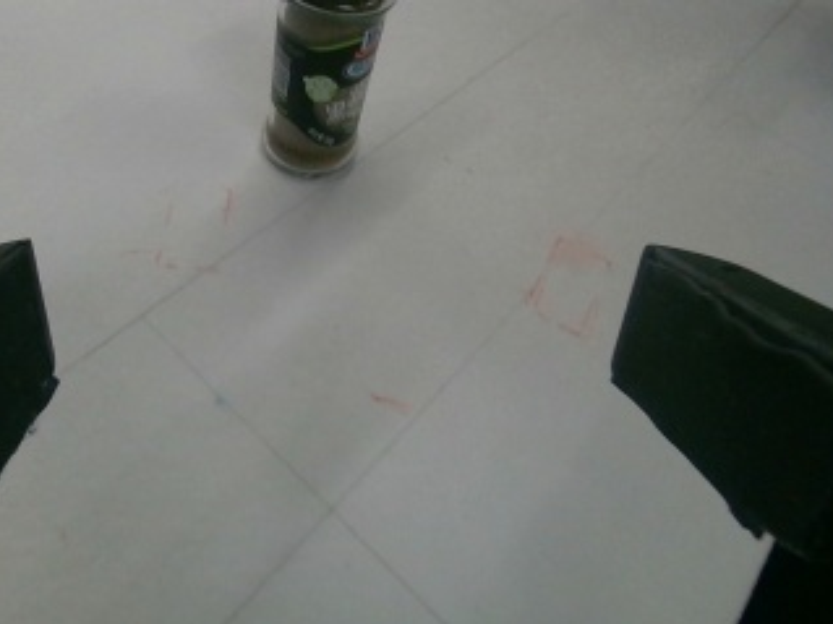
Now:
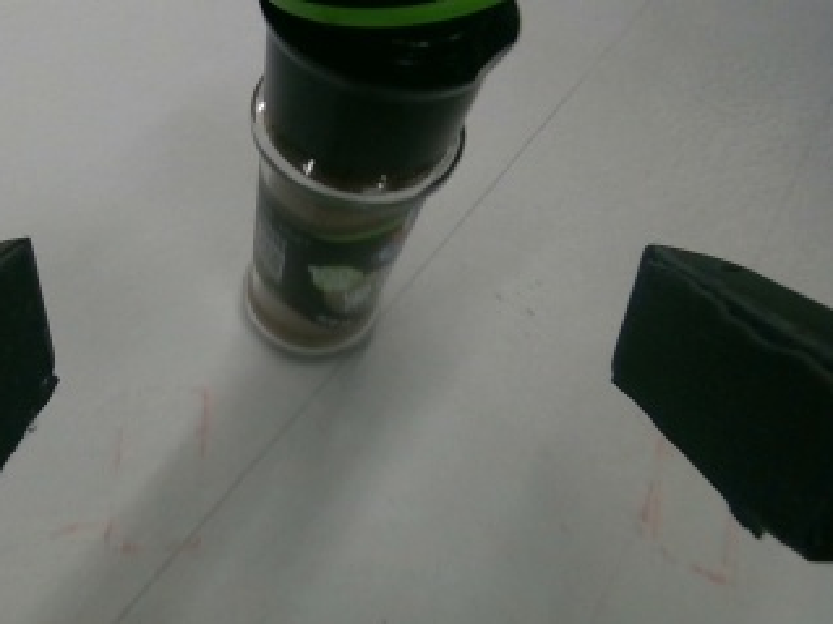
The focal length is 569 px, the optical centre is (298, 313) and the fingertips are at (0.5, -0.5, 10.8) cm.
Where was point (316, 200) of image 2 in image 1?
[309, 16]
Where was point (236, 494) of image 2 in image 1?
[245, 246]
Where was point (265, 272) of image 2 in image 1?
[277, 97]
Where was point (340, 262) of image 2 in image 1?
[324, 72]
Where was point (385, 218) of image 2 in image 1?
[354, 31]
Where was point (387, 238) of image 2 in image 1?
[353, 57]
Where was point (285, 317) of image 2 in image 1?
[289, 135]
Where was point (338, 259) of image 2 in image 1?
[322, 70]
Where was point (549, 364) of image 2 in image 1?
[477, 201]
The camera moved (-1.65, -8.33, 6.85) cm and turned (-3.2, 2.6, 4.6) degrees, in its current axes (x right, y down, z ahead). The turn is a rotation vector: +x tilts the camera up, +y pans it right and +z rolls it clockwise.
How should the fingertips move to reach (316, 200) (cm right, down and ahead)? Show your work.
Same point in image 1: (309, 16)
Lens distortion: small
With the camera's turn undone = (309, 16) rotated by (3.2, -2.6, -4.6) degrees = (257, -25)
Disparity in y = -25 − 200 = -225 px
Pixels from centre = -25 − 313 = -338 px
Depth = (focal length × move down − pixels from centre × move ahead) / disparity = (569 × (-8.33) − (-338) × 6.85) / (-225) = (-4739.77 − (-2315.3)) / (-225) = -2424.47 / (-225) = 10.8 cm
Right of the camera = (x − centre x) × depth / focal length = (316 − 298) × 10.8 / 569 = 0.3 cm
Down from the camera = (y − centre y) × depth / focal length = (200 − 313) × 10.8 / 569 = -2.1 cm
From the fingertips = (right, down, depth) − fingertips = (0.3, -2.1, 10.8) − (0.5, -0.5, 10.8) = (-0.2, -1.6, 0.0) cm
Would the fingertips close on that exact spot? maybe
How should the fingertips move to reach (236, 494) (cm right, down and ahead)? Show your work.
Same point in image 1: (245, 246)
Lens distortion: small
With the camera's turn undone = (245, 246) rotated by (3.2, -2.6, -4.6) degrees = (212, 219)
Disparity in y = 219 − 494 = -275 px
Pixels from centre = 219 − 313 = -94 px
Depth = (focal length × move down − pixels from centre × move ahead) / disparity = (569 × (-8.33) − (-94) × 6.85) / (-275) = (-4739.77 − (-643.9)) / (-275) = -4095.87 / (-275) = 14.9 cm
Right of the camera = (x − centre x) × depth / focal length = (236 − 298) × 14.9 / 569 = -1.6 cm
Down from the camera = (y − centre y) × depth / focal length = (494 − 313) × 14.9 / 569 = 4.7 cm
From the fingertips = (right, down, depth) − fingertips = (-1.6, 4.7, 14.9) − (0.5, -0.5, 10.8) = (-2.1, 5.2, 4.1) cm
Would the fingertips close on that exact spot? no
